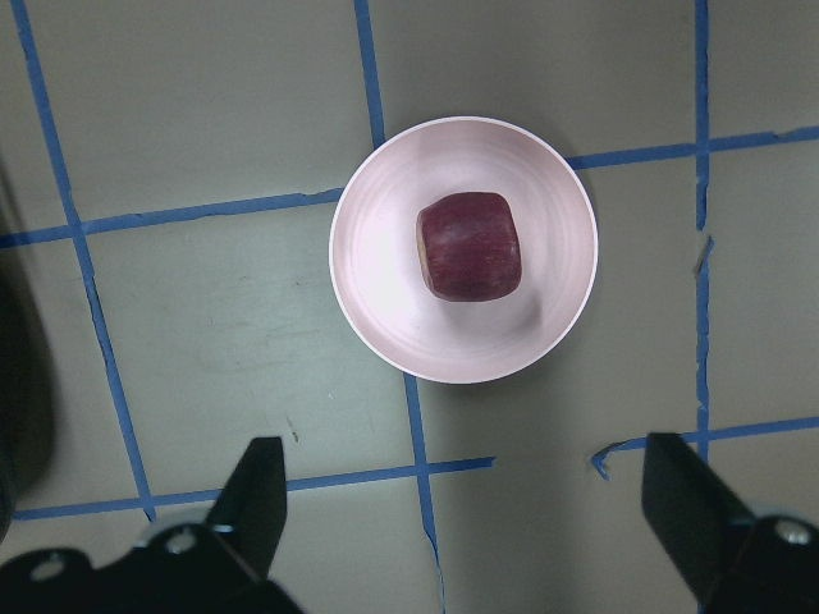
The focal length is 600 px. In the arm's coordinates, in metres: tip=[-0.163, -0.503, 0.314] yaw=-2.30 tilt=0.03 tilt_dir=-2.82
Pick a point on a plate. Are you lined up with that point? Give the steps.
Plate: at (373, 308)
Spot straight below the gripper: (436, 285)
Error right in the image: about -0.046 m
Error up in the image: about -0.029 m
Image right, in the arm's axes = (cos(yaw), sin(yaw)) = (cos(-2.30), sin(-2.30)) = (-0.666, -0.746)
Image up, in the arm's axes = (-sin(yaw), cos(yaw)) = (0.746, -0.666)
Move = error right * image right + error up * image up = -0.046 * (-0.666, -0.746) + (-0.029) * (0.746, -0.666) = (0.009, 0.054) m
Target = tip + move = (-0.163, -0.503) + (0.009, 0.054) = (-0.154, -0.449) m
Distance to move = sqrt(0.009^2 + 0.054^2) = 0.055 m
Lined up (within 0.02 m)? 0.055 >= 0.02, so no
